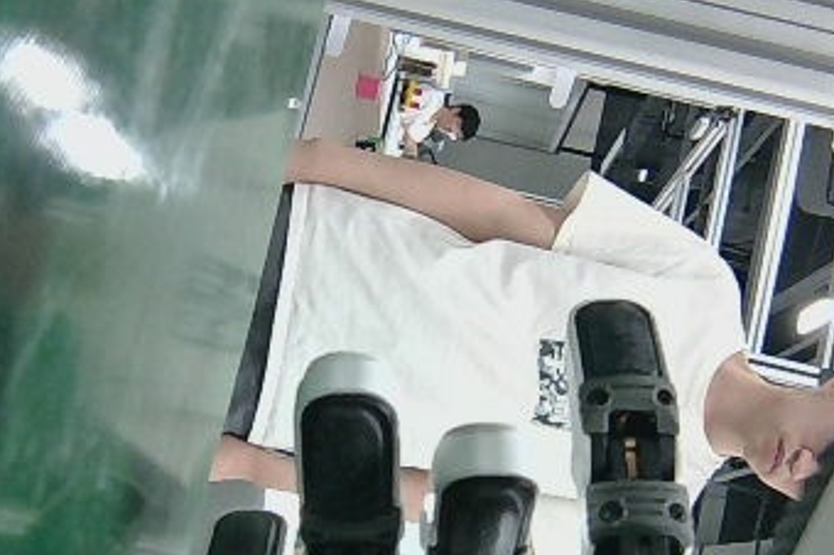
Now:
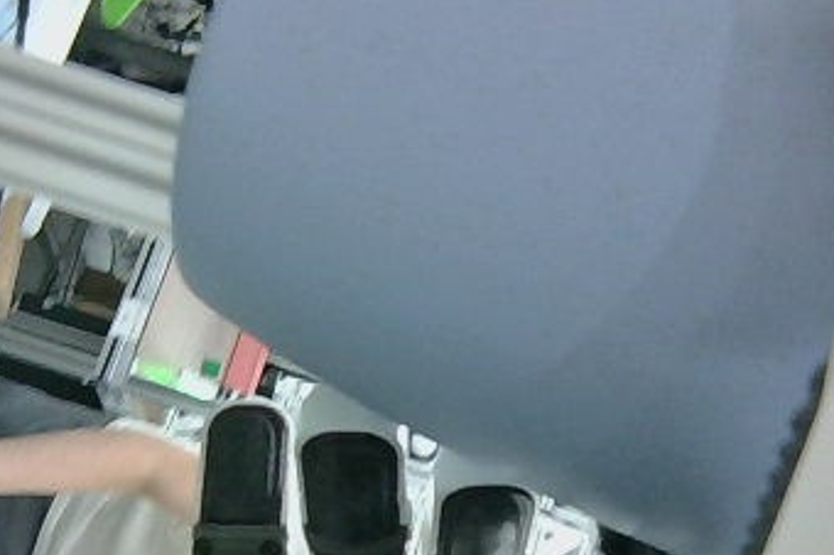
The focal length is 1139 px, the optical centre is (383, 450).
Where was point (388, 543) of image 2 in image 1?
moved
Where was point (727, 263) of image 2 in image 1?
out of view
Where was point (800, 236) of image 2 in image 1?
out of view
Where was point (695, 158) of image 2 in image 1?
out of view
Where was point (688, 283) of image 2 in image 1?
out of view
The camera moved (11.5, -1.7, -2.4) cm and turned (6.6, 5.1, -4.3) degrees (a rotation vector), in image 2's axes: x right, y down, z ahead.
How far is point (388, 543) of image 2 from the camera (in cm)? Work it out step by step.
In image 1: it moved, so can't triangulate
Estimated depth ≈ 20.9 cm
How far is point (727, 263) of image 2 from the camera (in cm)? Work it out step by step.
In image 1: out of view, so can't triangulate
Estimated depth ≈ 12.0 cm
